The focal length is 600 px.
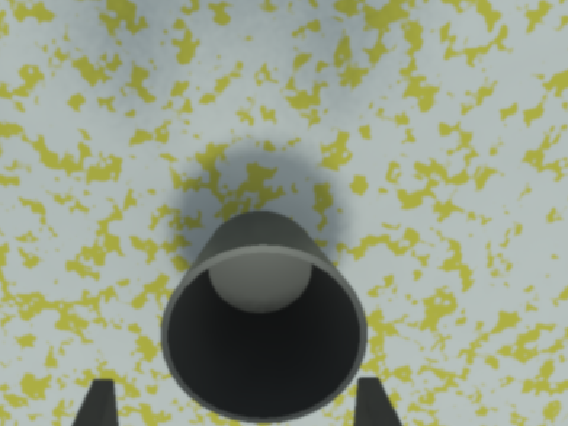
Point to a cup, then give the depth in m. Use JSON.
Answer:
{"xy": [263, 323], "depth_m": 0.317}

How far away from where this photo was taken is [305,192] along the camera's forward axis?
1.011 ft

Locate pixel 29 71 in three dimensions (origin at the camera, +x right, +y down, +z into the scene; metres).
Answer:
(-0.120, -0.067, 0.280)

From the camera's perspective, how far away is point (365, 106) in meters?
0.30

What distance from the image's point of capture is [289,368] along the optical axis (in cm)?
28.4

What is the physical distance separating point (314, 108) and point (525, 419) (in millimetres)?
225

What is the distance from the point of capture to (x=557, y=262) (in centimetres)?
32.9

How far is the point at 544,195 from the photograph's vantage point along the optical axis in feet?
1.04

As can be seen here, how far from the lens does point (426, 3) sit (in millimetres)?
282

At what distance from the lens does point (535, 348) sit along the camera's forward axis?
34.6cm

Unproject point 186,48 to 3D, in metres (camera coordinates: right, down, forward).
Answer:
(-0.045, -0.075, 0.282)

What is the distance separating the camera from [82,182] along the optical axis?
29.9cm
